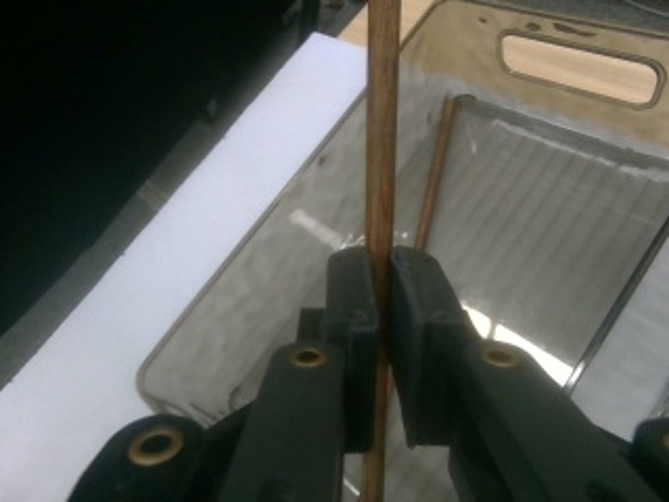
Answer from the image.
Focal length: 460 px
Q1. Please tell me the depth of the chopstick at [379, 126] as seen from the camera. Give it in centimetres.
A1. 8.3

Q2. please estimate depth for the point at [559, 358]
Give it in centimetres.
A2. 22.0

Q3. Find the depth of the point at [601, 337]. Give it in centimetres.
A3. 21.6

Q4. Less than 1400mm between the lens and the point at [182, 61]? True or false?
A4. True.

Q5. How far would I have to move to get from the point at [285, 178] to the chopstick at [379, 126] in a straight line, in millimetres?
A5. 261

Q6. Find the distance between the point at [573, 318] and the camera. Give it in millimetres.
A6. 225

